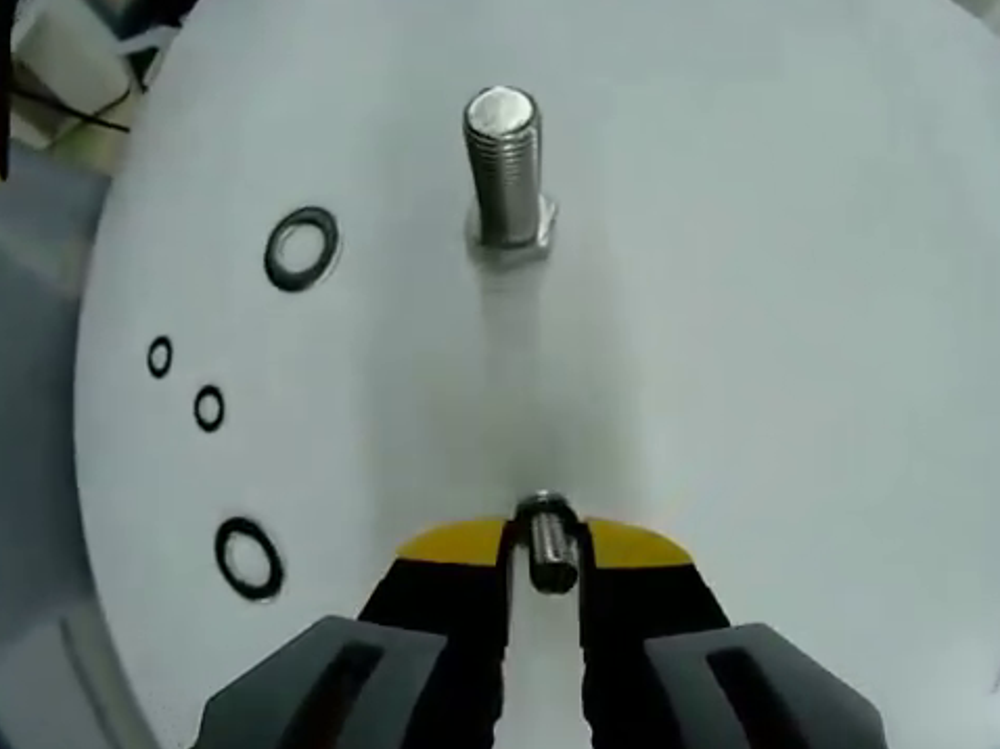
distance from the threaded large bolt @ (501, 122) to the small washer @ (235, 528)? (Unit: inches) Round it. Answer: 7 inches
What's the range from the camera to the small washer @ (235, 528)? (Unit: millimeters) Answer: 131 millimeters
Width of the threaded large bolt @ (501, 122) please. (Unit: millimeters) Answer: 16 millimeters
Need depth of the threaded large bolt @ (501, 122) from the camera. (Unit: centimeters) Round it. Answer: 9 centimeters
